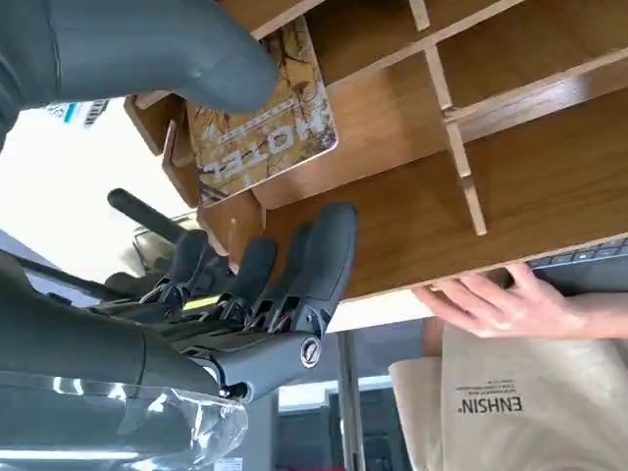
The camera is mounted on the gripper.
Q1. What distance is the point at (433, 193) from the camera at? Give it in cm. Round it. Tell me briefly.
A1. The z-distance from the camera to the point at (433, 193) is 19cm.

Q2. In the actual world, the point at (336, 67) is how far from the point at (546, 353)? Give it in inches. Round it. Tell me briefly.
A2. From the point at (336, 67) to the point at (546, 353) it is 27in.

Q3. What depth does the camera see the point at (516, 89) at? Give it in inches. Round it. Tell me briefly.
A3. From the lens, the point at (516, 89) is about 5in away.

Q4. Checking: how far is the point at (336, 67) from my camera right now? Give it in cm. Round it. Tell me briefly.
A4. The estimated depth of the point at (336, 67) from the camera is 14cm.

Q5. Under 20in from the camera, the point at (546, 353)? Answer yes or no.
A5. No.

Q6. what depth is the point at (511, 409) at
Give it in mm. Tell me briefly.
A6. The point at (511, 409) appears at a camera distance of 663mm.

